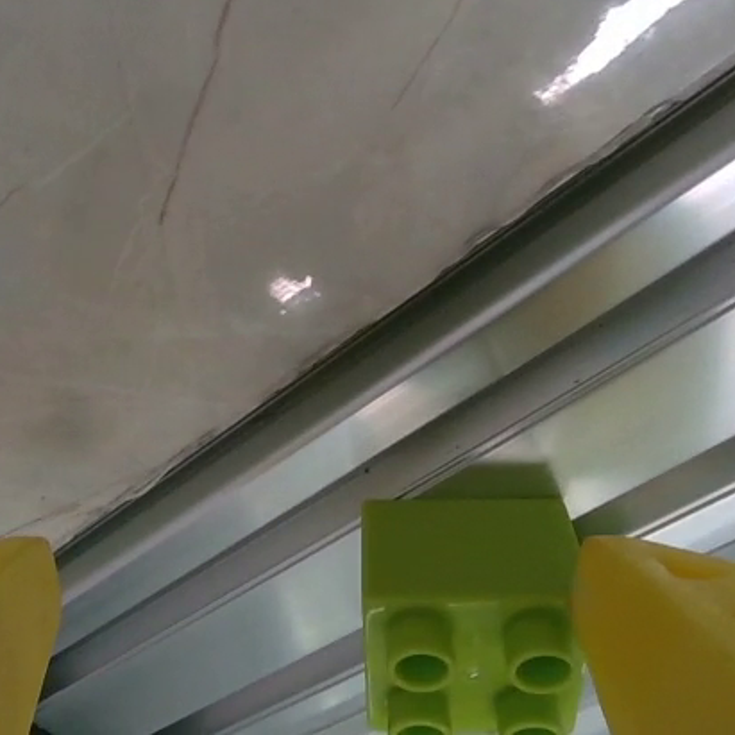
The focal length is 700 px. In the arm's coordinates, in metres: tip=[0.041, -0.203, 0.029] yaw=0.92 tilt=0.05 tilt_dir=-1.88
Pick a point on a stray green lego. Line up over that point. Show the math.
Stray green lego: pixel (471, 610)
Going straight down, the gripper lands at: (320, 484)
Gap right in the picture ~ 0.022 m
Gap up in the picture ~ -0.007 m
Picture right, in the arm's axes = (cos(yaw), sin(yaw)) = (cos(0.92), sin(0.92)) = (0.606, 0.796)
Picture up, in the arm's axes = (-sin(yaw), cos(yaw)) = (-0.796, 0.606)
Move = gap right * picture right + gap up * picture up = 0.022 * (0.606, 0.796) + (-0.007) * (-0.796, 0.606) = (0.019, 0.013) m
New position = tip + move = (0.041, -0.203) + (0.019, 0.013) = (0.060, -0.190) m
Distance to move = sqrt(0.019**2 + 0.013**2) = 0.023 m
Lined up to begin with (within 0.02 m)? 0.023 >= 0.02, so no
